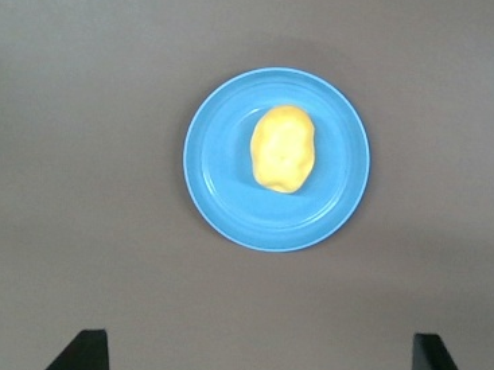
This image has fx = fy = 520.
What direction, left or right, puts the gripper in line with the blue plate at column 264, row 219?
Confirmed: left.
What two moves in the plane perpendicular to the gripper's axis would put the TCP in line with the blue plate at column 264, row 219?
You'd move 2.4 centimetres to the left and 6.0 centimetres down.
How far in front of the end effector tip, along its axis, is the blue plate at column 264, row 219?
Close to 41.1 centimetres.
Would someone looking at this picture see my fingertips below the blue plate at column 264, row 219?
Yes.
